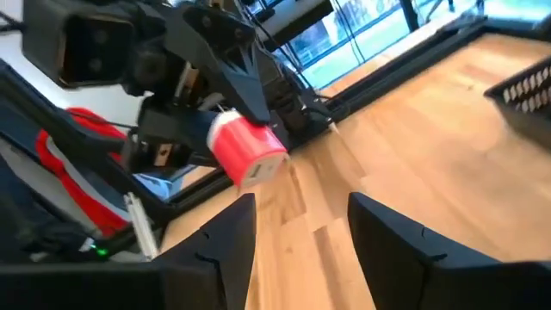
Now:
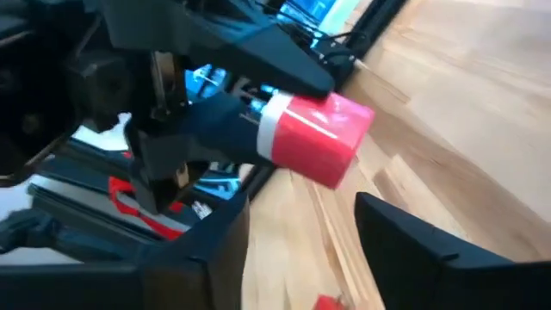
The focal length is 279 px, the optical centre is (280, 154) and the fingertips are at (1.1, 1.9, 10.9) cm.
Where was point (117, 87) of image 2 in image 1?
[153, 71]
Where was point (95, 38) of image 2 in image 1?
[159, 41]
